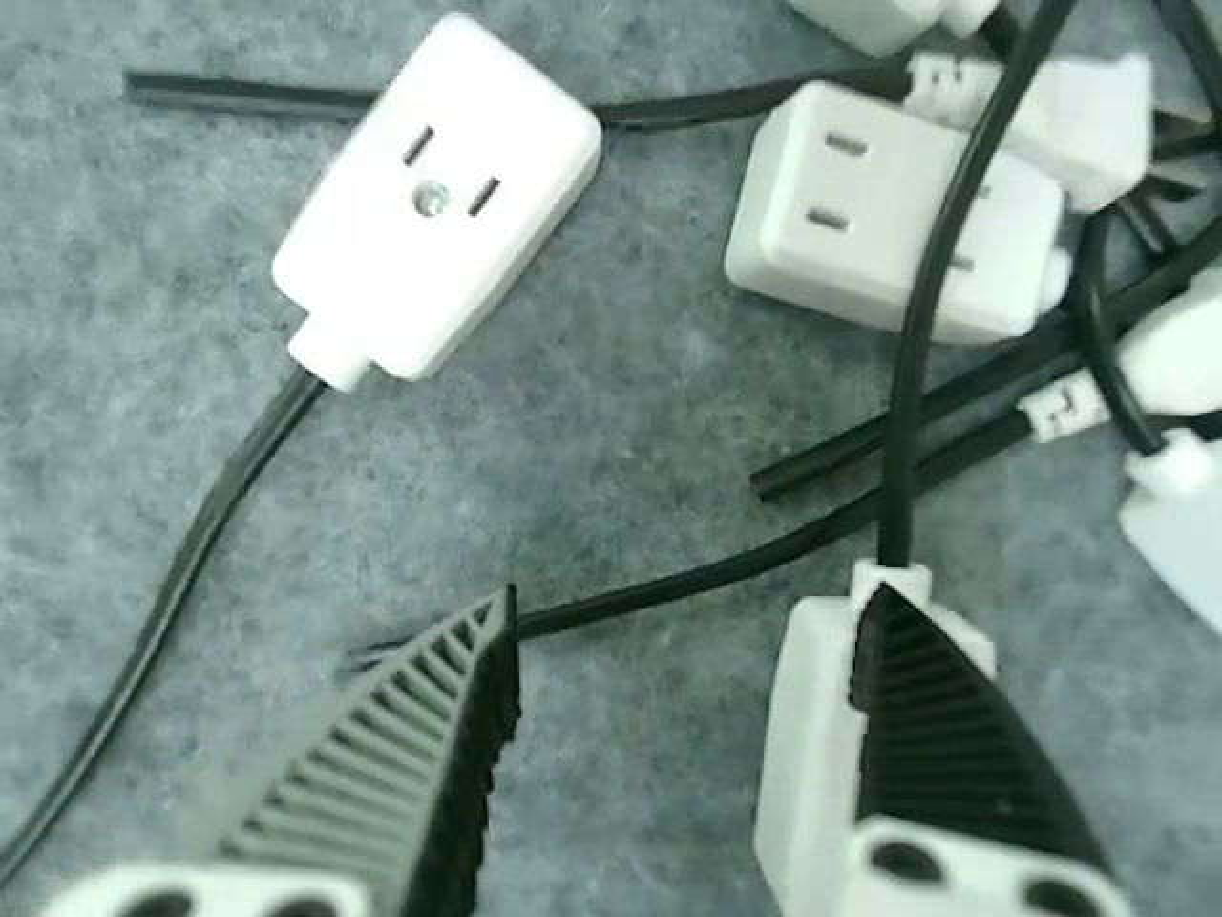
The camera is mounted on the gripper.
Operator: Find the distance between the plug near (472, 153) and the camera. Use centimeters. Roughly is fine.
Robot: 11 centimeters
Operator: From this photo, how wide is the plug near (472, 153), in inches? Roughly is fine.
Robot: 1 inch
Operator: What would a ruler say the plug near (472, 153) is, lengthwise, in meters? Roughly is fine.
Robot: 0.05 meters
